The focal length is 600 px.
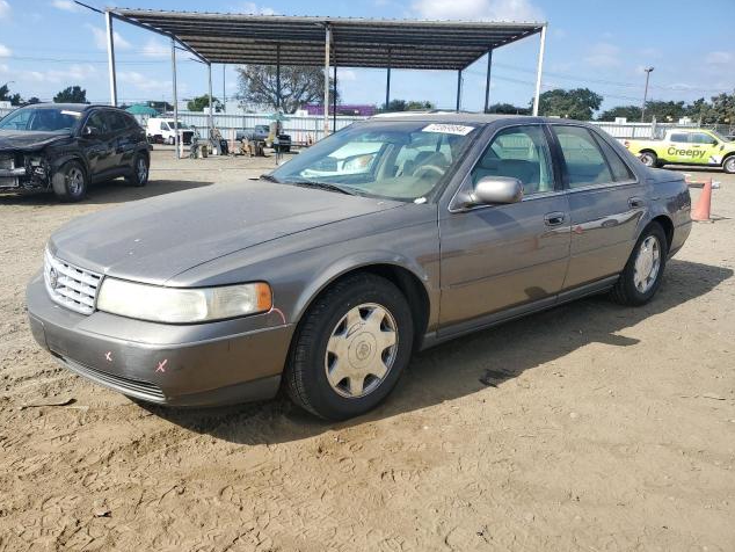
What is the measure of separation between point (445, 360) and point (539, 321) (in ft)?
3.88

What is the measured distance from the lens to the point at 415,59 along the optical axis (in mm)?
26316

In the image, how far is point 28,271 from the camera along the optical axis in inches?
220

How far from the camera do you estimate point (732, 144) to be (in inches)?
871

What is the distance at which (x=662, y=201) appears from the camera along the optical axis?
16.4 ft

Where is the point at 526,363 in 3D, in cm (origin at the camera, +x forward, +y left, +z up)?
(387, -102, -56)

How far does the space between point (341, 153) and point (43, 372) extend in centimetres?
228

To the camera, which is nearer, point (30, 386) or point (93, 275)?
point (93, 275)

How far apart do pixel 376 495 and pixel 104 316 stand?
1373 millimetres

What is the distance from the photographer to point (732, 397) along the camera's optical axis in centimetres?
350

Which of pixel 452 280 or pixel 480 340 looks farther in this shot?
pixel 480 340

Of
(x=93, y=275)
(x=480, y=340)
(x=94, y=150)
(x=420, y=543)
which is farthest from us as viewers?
(x=94, y=150)

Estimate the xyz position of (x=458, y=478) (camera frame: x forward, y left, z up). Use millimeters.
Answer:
(2596, -392, -872)

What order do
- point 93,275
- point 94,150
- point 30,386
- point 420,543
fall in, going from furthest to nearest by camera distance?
point 94,150 → point 30,386 → point 93,275 → point 420,543

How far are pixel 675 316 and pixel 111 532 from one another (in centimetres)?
445

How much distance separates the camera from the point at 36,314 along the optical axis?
287cm

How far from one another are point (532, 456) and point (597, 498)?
365 mm

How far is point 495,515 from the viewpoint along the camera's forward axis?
2360mm

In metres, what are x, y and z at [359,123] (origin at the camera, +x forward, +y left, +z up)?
(4.43, 0.06, 1.12)

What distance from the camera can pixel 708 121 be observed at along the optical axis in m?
53.8

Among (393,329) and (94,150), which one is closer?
(393,329)

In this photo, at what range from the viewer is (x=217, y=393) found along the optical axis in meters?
2.59

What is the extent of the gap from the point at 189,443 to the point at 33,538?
770mm
